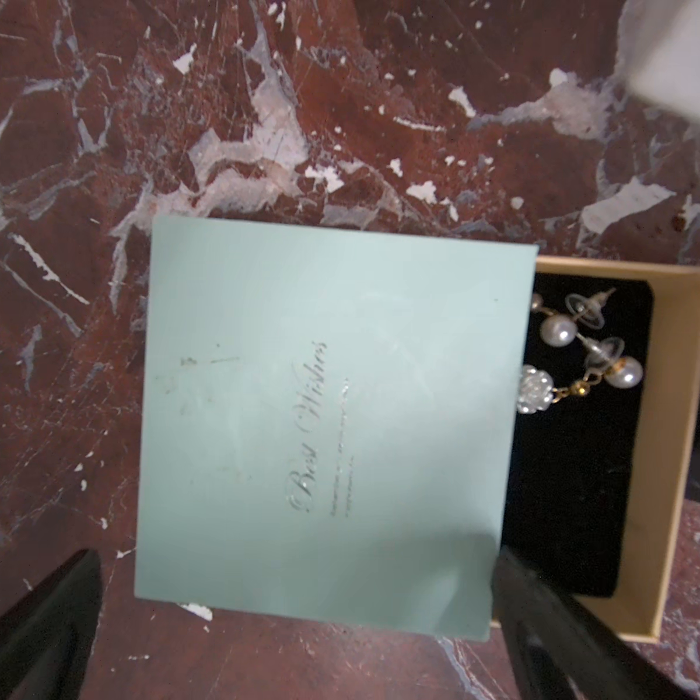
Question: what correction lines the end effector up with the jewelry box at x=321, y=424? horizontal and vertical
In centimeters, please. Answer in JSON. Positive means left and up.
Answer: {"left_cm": -0.6, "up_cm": 2.9}

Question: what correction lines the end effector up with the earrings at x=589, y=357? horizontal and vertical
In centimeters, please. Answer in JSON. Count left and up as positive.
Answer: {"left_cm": -8.9, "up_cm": 3.2}

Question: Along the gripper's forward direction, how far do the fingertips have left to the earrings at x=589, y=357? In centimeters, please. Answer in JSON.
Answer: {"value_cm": 4.3}

